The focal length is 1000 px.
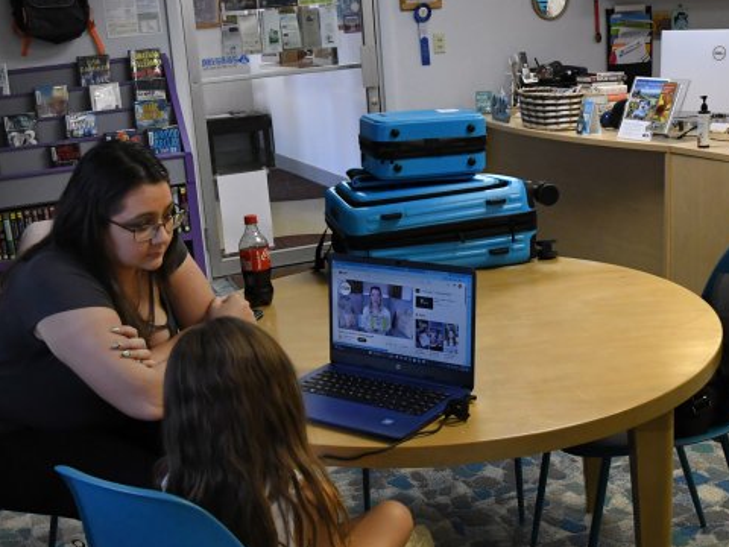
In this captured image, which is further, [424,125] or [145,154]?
[424,125]

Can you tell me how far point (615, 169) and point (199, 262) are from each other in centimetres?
208

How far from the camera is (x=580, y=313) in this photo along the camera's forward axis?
7.36ft

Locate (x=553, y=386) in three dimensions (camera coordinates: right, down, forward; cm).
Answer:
(35, 21, 184)

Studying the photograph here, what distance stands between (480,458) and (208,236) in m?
4.01

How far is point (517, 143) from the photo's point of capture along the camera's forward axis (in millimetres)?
5433

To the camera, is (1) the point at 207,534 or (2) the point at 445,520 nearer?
(1) the point at 207,534

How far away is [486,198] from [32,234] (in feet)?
3.79

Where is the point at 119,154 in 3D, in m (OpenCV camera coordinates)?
(-0.49, -0.24, 1.99)

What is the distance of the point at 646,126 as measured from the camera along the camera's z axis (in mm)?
4309

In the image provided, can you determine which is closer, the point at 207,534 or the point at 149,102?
the point at 207,534

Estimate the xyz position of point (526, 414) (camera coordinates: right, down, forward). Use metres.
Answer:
(0.28, 0.24, 1.74)

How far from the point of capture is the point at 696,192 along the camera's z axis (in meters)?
4.00

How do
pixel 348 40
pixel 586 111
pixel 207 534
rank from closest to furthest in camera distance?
pixel 207 534 → pixel 586 111 → pixel 348 40

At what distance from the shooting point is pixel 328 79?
601cm

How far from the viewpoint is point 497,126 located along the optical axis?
531 centimetres

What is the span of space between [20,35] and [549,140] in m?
2.72

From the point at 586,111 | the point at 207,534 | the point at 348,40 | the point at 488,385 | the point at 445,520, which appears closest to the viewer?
the point at 207,534

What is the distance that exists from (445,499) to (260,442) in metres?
1.57

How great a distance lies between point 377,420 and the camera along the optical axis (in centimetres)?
175

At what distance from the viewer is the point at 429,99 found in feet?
19.0

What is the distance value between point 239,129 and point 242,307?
146 inches

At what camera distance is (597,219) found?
4.97 meters
